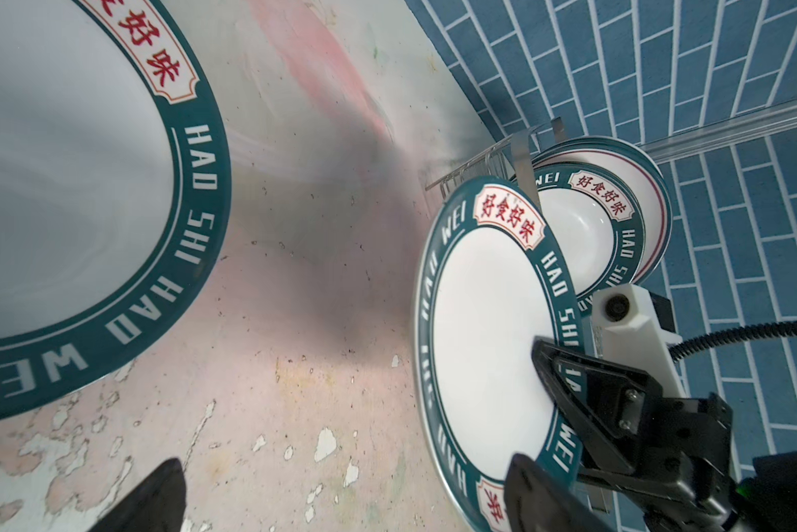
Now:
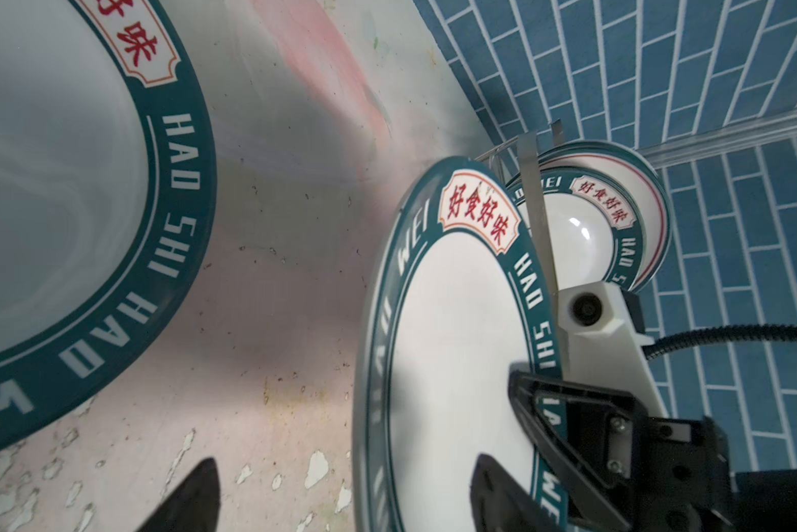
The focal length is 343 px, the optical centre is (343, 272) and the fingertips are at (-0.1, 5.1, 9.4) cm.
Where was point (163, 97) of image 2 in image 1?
[184, 111]
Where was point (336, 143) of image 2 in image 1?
[339, 147]
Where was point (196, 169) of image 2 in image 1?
[214, 172]
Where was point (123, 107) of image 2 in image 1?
[151, 120]
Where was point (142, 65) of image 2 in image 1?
[167, 85]
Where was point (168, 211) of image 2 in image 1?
[191, 208]
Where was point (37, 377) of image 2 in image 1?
[89, 342]
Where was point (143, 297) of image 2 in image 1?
[171, 280]
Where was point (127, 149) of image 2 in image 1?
[154, 156]
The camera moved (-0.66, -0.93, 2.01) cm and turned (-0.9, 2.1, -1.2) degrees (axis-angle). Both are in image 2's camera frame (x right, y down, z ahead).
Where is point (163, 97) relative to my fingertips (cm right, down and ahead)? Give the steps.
Same point in image 1: (184, 111)
Lens distortion: small
With the camera's turn undone = (184, 111) rotated by (0.9, -2.1, 1.2) degrees = (171, 98)
Shift in x = 171 - 163 = 8 px, too small to triangulate
Estimated depth: about 14.1 cm
Right of the camera: about -7.4 cm
Down from the camera: about -6.7 cm
Offset = (right, down, depth) - fingertips = (-7.4, -6.7, 14.1) - (-0.1, 5.1, 9.4) = (-7.3, -11.8, 4.7) cm
Between the fingers? no
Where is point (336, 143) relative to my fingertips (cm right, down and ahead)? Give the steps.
Same point in image 1: (339, 147)
Lens distortion: small
With the camera's turn undone = (339, 147) rotated by (0.9, -2.1, 1.2) degrees = (329, 141)
Shift in x = 329 - 336 = -7 px, too small to triangulate
Estimated depth: about 26.2 cm
Right of the camera: about -0.5 cm
Down from the camera: about -9.2 cm
Offset = (right, down, depth) - fingertips = (-0.5, -9.2, 26.2) - (-0.1, 5.1, 9.4) = (-0.4, -14.3, 16.8) cm
Between the fingers? no
